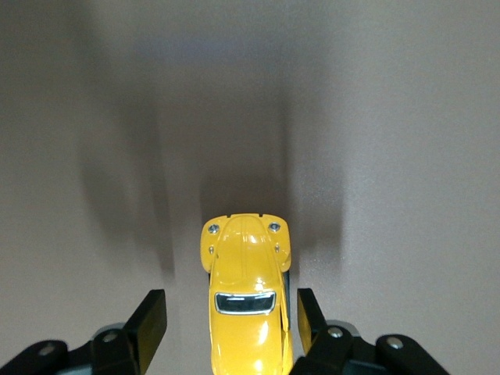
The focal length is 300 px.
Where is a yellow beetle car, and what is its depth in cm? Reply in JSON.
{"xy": [245, 246], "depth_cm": 13.6}
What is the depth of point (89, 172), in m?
0.167
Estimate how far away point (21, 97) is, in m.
0.161
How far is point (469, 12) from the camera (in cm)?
14.4
